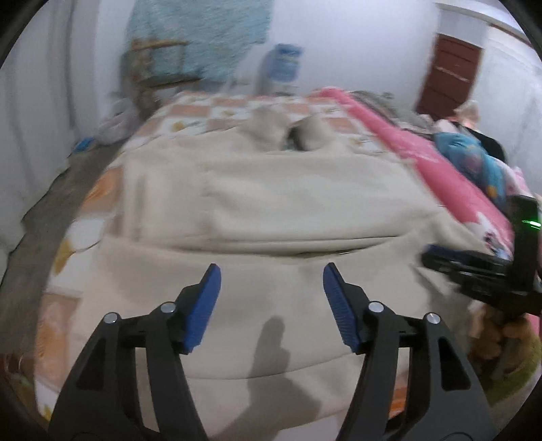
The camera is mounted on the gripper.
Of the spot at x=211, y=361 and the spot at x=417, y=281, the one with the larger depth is the spot at x=417, y=281.
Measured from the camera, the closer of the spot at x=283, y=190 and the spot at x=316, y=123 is the spot at x=283, y=190.
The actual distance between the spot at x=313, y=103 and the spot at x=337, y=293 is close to 67.8 cm.
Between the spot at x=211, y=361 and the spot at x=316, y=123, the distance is 38.1 cm.
